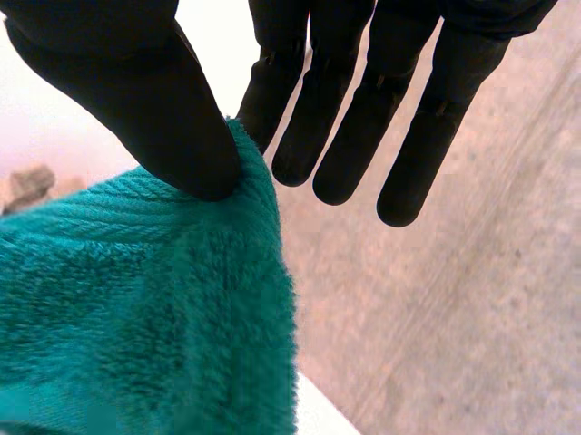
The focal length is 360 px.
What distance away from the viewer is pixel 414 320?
65.1 centimetres

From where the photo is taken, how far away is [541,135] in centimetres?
58.5

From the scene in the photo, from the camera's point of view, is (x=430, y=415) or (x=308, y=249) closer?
(x=430, y=415)

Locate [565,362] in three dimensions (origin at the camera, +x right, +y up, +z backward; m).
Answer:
(0.403, -0.214, -0.514)

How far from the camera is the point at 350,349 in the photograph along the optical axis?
0.712 meters

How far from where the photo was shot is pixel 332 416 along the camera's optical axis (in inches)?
26.64

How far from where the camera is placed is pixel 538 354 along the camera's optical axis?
0.533 m

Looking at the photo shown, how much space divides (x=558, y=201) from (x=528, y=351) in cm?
23.7

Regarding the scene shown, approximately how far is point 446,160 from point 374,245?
211mm

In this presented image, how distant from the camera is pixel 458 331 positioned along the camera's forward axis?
603mm

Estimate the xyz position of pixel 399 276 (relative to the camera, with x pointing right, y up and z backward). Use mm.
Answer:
(215, -119, -682)

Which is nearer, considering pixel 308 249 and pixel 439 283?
pixel 439 283

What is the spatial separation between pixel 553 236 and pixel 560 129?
0.579ft

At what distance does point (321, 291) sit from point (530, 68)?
1.868 feet

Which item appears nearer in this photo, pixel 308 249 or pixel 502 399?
pixel 502 399

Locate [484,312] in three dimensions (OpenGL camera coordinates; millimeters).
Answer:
(325, -162, -586)

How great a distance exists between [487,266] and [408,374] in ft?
0.773

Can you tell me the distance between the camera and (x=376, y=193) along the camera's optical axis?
0.745 m

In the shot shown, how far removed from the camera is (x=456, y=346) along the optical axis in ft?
1.974

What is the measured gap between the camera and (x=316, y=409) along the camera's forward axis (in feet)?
2.206

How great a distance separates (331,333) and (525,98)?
0.566 metres
